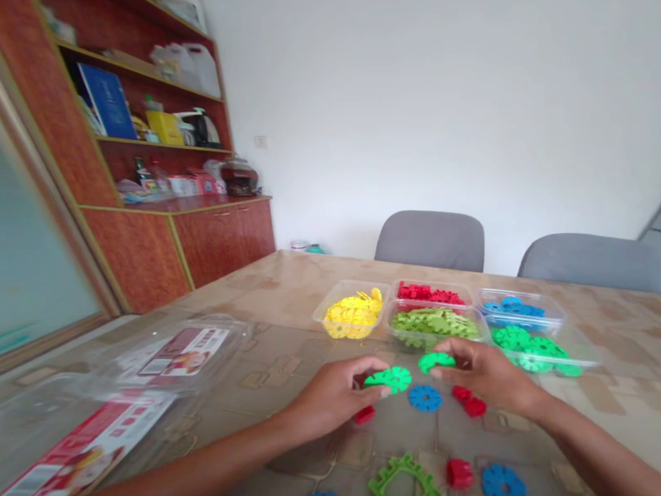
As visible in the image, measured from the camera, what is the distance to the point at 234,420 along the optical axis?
12.20 inches

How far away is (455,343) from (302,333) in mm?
261

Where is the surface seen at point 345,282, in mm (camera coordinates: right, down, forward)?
(33, 94, 537)

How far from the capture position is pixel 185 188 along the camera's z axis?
1781 mm

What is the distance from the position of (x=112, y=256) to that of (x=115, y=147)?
68.7 centimetres

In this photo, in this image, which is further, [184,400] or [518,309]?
[518,309]

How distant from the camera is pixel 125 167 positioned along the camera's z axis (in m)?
1.627

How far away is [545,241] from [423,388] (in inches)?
25.90

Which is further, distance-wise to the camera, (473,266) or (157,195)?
(157,195)

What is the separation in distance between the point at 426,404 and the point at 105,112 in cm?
162.2

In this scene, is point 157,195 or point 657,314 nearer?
point 657,314

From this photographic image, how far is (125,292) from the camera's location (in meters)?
1.665

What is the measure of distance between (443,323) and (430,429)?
6.75 inches

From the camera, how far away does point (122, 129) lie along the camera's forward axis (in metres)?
1.365

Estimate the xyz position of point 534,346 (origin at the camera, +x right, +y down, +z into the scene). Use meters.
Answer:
(0.311, 0.205, 0.329)

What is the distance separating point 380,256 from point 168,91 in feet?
4.948

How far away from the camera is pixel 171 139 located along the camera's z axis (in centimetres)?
158.2

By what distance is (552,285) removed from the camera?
1.883ft

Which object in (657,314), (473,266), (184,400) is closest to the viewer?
(184,400)

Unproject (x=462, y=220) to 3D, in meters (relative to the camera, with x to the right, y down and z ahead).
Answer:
(0.491, -0.140, 0.897)

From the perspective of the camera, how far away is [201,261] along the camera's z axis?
1521 mm

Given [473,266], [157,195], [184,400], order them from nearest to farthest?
1. [184,400]
2. [473,266]
3. [157,195]

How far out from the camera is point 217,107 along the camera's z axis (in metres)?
1.755
